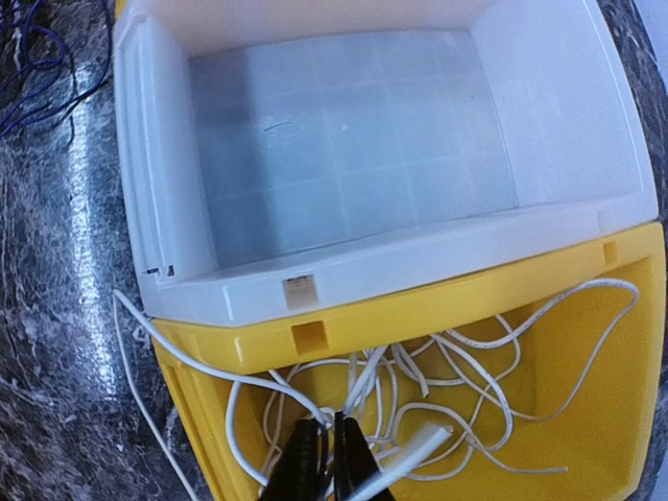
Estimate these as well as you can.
1. the depth at the spot at 24,195? (in millimeters) Just the number.
137
2. Need depth of the spot at 568,454 from the camera. (in millimeters) Just the number.
122
3. Relative to the camera, is the spot at 65,346 nearer than the spot at 581,461? Answer yes or no.
no
4. How far into the scene is the spot at 458,481, counting from the camera? (in millimeters) Just the number.
138
